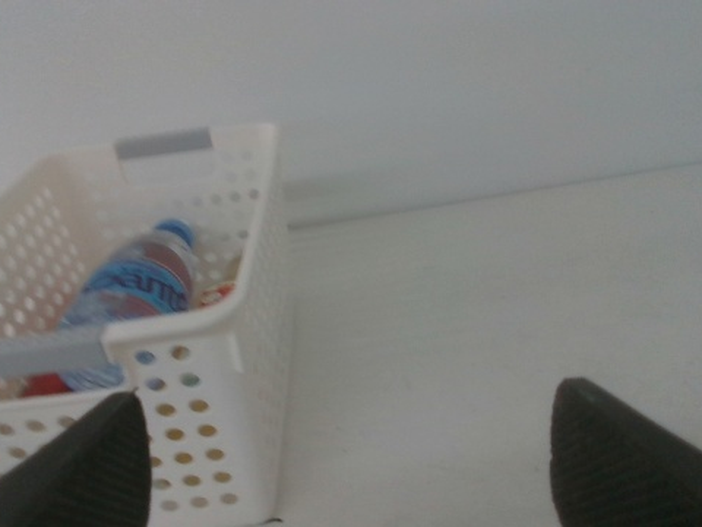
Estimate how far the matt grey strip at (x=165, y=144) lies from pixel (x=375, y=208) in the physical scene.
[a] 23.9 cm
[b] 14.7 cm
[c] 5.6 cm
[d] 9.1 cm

[a] 23.9 cm

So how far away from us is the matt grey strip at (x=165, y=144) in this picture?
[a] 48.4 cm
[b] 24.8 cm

[a] 48.4 cm

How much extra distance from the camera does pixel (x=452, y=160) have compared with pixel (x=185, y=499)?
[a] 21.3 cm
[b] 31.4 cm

[b] 31.4 cm

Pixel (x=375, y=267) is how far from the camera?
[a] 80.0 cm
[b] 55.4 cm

[b] 55.4 cm

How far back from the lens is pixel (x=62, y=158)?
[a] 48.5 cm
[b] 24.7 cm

[a] 48.5 cm

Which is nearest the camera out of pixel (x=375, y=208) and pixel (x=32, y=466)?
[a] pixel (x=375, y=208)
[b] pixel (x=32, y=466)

[b] pixel (x=32, y=466)

